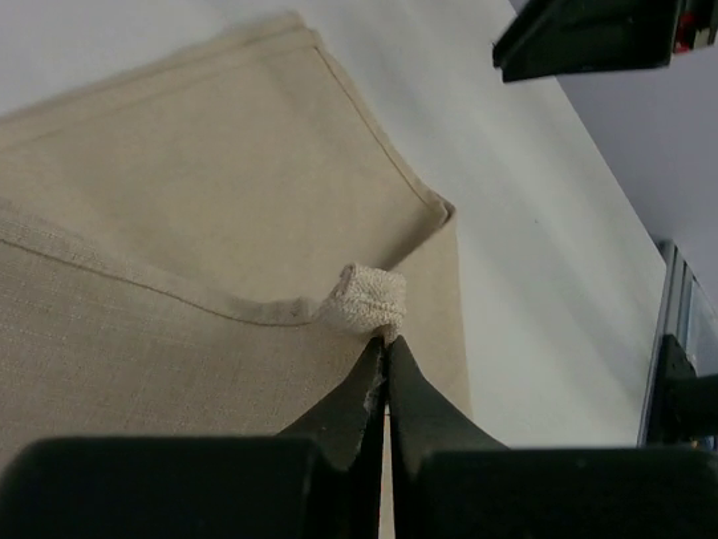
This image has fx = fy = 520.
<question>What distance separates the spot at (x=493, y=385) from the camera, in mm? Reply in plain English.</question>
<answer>Around 367 mm.</answer>
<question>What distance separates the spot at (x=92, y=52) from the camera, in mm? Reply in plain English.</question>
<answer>Around 255 mm.</answer>
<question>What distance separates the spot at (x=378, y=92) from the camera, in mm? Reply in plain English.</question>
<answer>Around 396 mm.</answer>
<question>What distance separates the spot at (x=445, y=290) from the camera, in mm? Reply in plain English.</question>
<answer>Around 366 mm.</answer>
